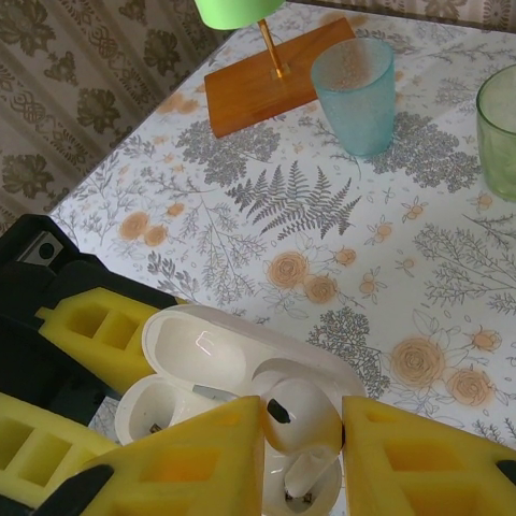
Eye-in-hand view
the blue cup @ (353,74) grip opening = 7.0 centimeters
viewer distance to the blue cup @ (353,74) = 40.0 centimeters
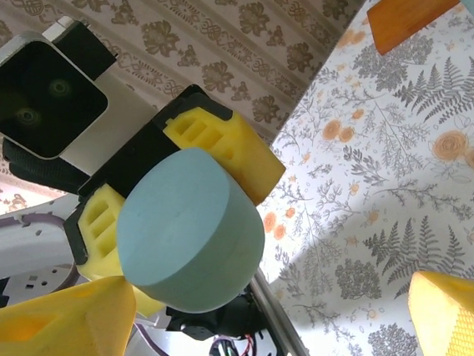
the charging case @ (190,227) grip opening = 3.6 centimeters
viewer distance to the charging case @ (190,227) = 8.3 centimeters
